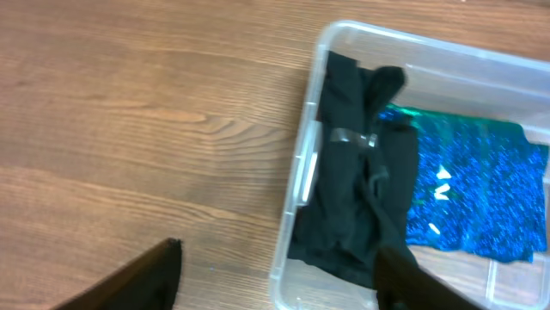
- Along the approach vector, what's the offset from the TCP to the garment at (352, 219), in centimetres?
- 14.4 cm
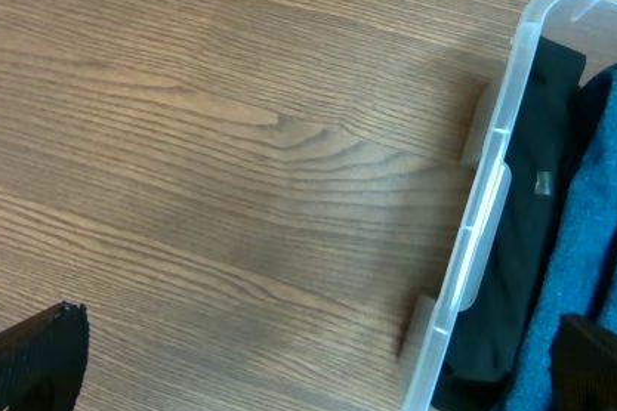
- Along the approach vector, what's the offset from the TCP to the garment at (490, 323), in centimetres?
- 11.8 cm
